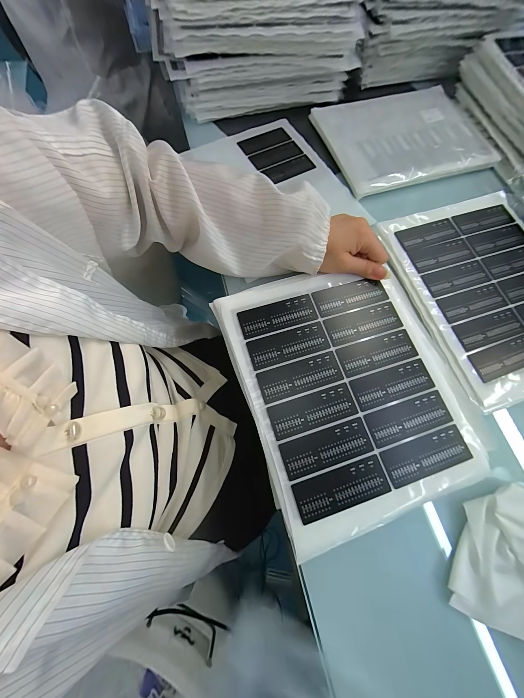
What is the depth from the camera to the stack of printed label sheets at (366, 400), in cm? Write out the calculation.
Opposite edges: (292, 276), (379, 526)
True size parallel to the image plane ≈ 30.0 cm
Apparent size = sqrt((379 - 292)^2 + (526 - 276)^2) = 265 px
Focal length ≈ 250 px
Distance = focal length * true size / apparent size = 250 * 30.0 / 265 = 28.3 cm
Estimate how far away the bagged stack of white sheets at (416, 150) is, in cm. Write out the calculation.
Opposite edges: (310, 114), (499, 159)
True size parallel to the image plane ≈ 33.8 cm
Apparent size = sqrt((499 - 310)^2 + (159 - 114)^2) = 194 px
Distance = focal length * true size / apparent size = 250 * 33.8 / 194 = 43.6 cm
